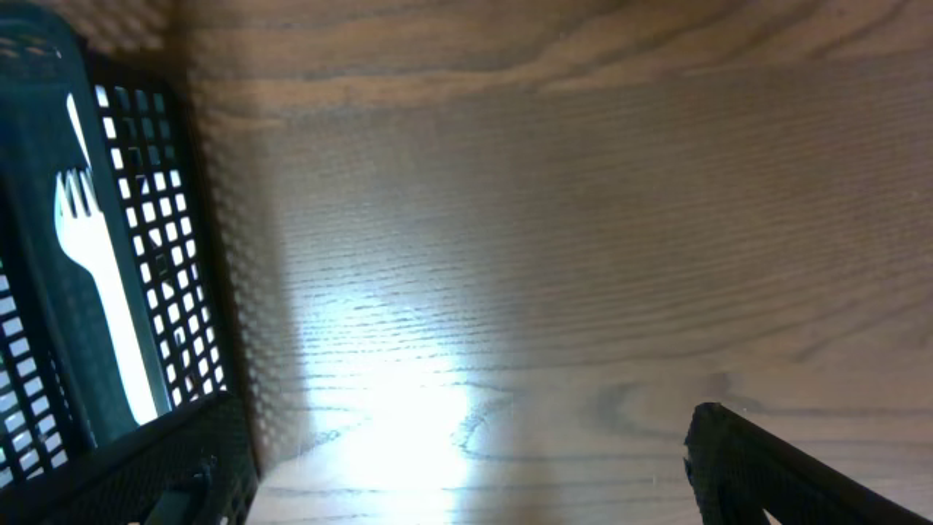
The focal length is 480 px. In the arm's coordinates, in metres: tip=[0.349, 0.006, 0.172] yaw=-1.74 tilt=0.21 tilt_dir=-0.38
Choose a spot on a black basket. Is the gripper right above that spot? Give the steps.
Black basket: at (66, 414)
Spot straight below the gripper: (450, 249)
Error right in the image ≈ -0.231 m
Error up in the image ≈ -0.097 m
Image right, in the arm's axes = (cos(yaw), sin(yaw)) = (cos(-1.74), sin(-1.74)) = (-0.168, -0.986)
Image up, in the arm's axes = (-sin(yaw), cos(yaw)) = (0.986, -0.168)
Move = error right * image right + error up * image up = -0.231 * (-0.168, -0.986) + (-0.097) * (0.986, -0.168) = (-0.057, 0.244) m
Goal = tip + move = (0.349, 0.006) + (-0.057, 0.244) = (0.292, 0.250) m
Distance to move = sqrt((-0.057)^2 + 0.244^2) = 0.251 m
Lined up (within 0.02 m)? 0.251 >= 0.02, so no
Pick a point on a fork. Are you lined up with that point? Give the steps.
Fork: at (82, 232)
Spot straight below the gripper: (450, 249)
Error right in the image ≈ -0.200 m
Error up in the image ≈ 0.013 m
Image right, in the arm's axes = (cos(yaw), sin(yaw)) = (cos(-1.74), sin(-1.74)) = (-0.168, -0.986)
Image up, in the arm's axes = (-sin(yaw), cos(yaw)) = (0.986, -0.168)
Move = error right * image right + error up * image up = -0.200 * (-0.168, -0.986) + 0.013 * (0.986, -0.168) = (0.046, 0.195) m
Goal = tip + move = (0.349, 0.006) + (0.046, 0.195) = (0.395, 0.201) m
Distance to move = sqrt(0.046^2 + 0.195^2) = 0.200 m
Lined up (within 0.02 m)? 0.200 >= 0.02, so no
